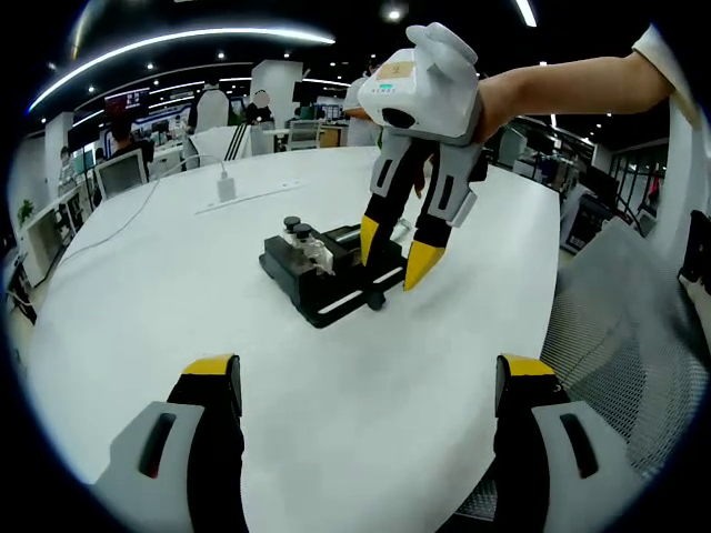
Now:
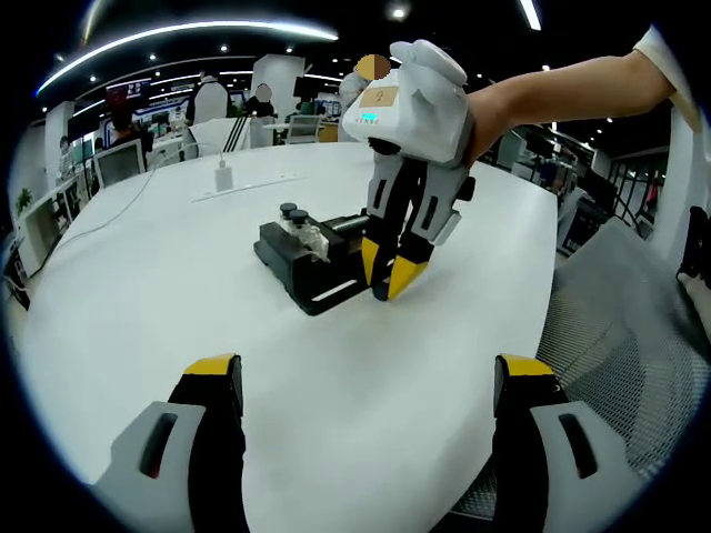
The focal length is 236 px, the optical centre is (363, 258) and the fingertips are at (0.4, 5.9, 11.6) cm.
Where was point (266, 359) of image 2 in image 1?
[270, 370]
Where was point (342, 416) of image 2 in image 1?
[348, 425]
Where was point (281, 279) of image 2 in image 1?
[287, 292]
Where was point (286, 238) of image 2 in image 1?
[290, 252]
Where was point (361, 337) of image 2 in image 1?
[367, 347]
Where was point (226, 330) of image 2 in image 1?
[230, 341]
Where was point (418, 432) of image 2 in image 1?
[423, 438]
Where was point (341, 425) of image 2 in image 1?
[347, 433]
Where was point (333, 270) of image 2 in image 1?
[339, 282]
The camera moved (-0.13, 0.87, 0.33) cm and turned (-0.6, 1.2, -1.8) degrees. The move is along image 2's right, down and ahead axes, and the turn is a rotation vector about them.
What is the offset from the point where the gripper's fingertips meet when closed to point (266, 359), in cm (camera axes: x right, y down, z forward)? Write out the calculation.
Match in image 1: (270, 370)
Lens distortion: too large to triangulate
Estimated depth ≈ 15.5 cm
Right of the camera ≈ -7.4 cm
Down from the camera ≈ 7.6 cm
From the fingertips = (right, down, depth) − fingertips = (-7.4, 7.6, 15.5) − (0.4, 5.9, 11.6) = (-7.8, 1.7, 3.9) cm
Is that point where the fingertips would close? no
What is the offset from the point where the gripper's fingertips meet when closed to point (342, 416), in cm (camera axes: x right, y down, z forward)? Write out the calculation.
Match in image 1: (348, 425)
Lens distortion: too large to triangulate
Estimated depth ≈ 12.7 cm
Right of the camera ≈ -1.4 cm
Down from the camera ≈ 10.2 cm
From the fingertips = (right, down, depth) − fingertips = (-1.4, 10.2, 12.7) − (0.4, 5.9, 11.6) = (-1.8, 4.3, 1.1) cm
Is that point where the fingertips would close? no
